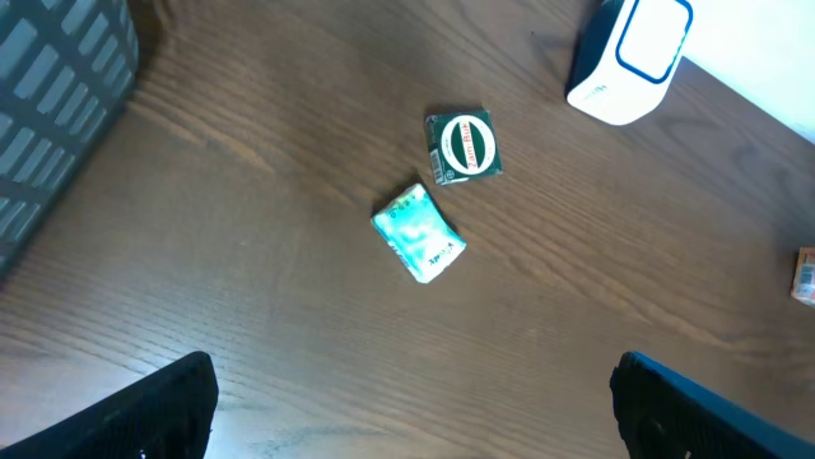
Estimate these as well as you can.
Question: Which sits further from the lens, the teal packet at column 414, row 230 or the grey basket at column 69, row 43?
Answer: The teal packet.

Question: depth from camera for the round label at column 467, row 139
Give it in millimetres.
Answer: ~392 mm.

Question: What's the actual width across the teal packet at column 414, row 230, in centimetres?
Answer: ~5.1 cm.

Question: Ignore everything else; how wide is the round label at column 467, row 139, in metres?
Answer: ~0.054 m.

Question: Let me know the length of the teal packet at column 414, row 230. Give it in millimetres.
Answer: ~75 mm.

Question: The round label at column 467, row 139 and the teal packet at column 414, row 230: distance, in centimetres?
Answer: ~10.5 cm.

